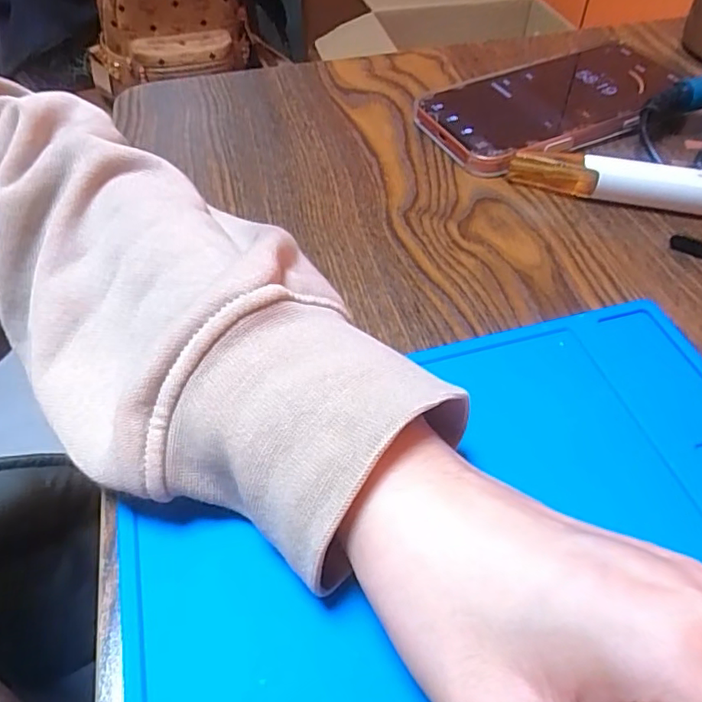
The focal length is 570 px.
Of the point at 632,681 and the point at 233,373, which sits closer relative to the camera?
the point at 632,681

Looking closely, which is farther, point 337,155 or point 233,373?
point 337,155

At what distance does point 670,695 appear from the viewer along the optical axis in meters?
0.105

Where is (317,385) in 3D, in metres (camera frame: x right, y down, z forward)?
(-0.009, 0.010, 0.161)

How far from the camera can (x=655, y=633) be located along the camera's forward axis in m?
0.108

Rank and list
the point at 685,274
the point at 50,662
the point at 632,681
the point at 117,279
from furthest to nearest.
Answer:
the point at 50,662 > the point at 685,274 > the point at 117,279 > the point at 632,681

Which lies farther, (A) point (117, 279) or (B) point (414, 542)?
(A) point (117, 279)

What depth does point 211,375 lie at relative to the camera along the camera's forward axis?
0.168m

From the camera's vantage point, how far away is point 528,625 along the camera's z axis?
0.122 meters

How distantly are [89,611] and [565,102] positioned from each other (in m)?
0.468

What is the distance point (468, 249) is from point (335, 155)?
0.106m

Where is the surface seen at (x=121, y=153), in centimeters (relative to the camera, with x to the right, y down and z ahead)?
(-9.2, -7.9, 23.0)

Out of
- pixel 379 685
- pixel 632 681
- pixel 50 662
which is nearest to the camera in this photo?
pixel 632 681

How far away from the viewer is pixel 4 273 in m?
0.230

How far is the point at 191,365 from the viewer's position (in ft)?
0.551

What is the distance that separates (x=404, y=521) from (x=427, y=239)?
0.175 m

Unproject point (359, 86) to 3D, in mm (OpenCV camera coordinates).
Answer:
(6, -181, 394)

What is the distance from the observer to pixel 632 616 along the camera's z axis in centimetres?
11.1

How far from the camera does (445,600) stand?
5.21 inches

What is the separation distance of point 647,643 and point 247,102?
369 mm

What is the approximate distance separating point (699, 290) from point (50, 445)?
42.8 centimetres

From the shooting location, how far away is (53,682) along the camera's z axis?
403 millimetres

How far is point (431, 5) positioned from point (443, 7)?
0.81 inches
